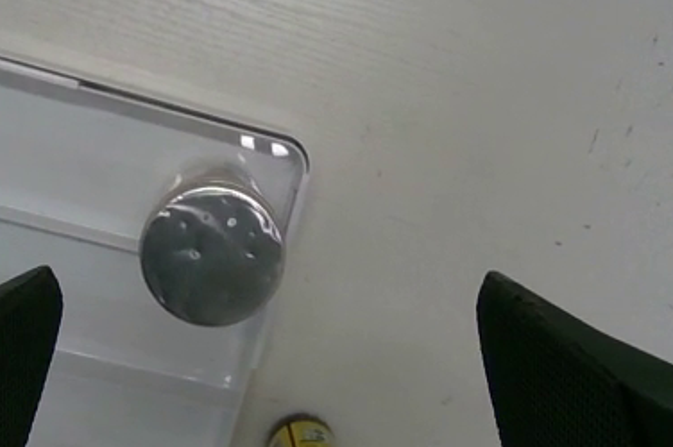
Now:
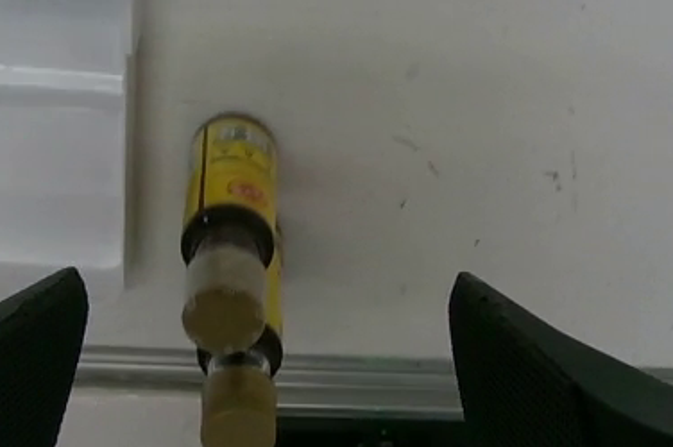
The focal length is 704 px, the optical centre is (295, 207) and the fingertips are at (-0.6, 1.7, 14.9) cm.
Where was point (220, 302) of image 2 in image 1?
out of view
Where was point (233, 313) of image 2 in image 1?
out of view
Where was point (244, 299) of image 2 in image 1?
out of view
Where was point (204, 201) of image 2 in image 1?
out of view
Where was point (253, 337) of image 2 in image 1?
out of view
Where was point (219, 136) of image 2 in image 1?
[304, 436]
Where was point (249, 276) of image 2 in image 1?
out of view
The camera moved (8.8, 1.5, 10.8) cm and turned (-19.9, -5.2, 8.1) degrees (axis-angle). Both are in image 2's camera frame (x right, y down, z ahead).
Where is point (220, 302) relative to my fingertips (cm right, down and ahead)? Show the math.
Same point in image 1: out of view, so can't triangulate
Depth by eye: about 23.0 cm
Right of the camera = (x - centre x) * depth / focal length = (220 - 295) * 23.0 / 704 = -2.5 cm
Down from the camera = (y - centre y) * depth / focal length = (302 - 207) * 23.0 / 704 = 3.1 cm
Offset = (right, down, depth) - fingertips = (-2.5, 3.1, 23.0) - (-0.6, 1.7, 14.9) = (-1.9, 1.4, 8.1) cm
Between the fingers? no
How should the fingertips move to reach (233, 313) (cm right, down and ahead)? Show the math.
Same point in image 1: out of view, so can't triangulate
Depth by eye: about 23.1 cm
Right of the camera = (x - centre x) * depth / focal length = (233 - 295) * 23.1 / 704 = -2.0 cm
Down from the camera = (y - centre y) * depth / focal length = (313 - 207) * 23.1 / 704 = 3.5 cm
Offset = (right, down, depth) - fingertips = (-2.0, 3.5, 23.1) - (-0.6, 1.7, 14.9) = (-1.4, 1.8, 8.2) cm
Between the fingers? no
